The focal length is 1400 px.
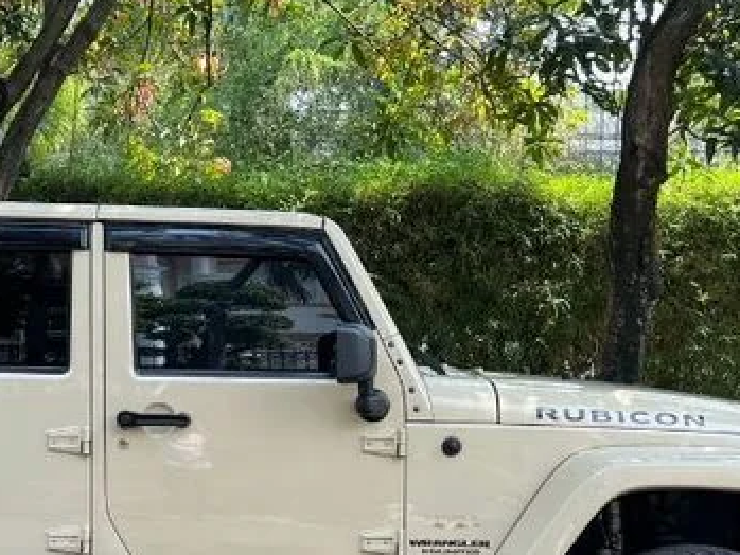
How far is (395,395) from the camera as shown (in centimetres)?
476

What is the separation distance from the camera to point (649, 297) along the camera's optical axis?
8.32 meters

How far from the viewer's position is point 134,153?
10.8m

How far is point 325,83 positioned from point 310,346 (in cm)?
2163

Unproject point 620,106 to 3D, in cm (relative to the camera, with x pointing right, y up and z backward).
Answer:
(145, 98, -864)

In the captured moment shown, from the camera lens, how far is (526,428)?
483 cm

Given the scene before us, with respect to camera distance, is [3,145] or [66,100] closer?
[3,145]

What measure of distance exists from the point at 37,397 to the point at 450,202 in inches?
211

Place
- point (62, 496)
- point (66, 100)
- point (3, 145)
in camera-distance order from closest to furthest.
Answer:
point (62, 496) → point (3, 145) → point (66, 100)

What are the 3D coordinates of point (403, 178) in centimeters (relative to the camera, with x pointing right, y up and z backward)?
(21, 65, -966)

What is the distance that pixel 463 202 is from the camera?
9631mm

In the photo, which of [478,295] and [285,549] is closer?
[285,549]

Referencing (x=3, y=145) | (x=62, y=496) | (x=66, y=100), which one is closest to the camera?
(x=62, y=496)

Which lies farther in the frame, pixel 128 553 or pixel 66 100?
pixel 66 100

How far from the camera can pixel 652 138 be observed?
8075 mm

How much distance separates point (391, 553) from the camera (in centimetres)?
474

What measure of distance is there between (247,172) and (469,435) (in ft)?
18.8

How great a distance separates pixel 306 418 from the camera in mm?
4713

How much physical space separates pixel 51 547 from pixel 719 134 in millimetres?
5666

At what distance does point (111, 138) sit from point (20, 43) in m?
2.58

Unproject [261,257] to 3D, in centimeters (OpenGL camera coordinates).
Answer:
(-37, 7, -486)

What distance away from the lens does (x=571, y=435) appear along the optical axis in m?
4.86

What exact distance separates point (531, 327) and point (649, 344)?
817 mm
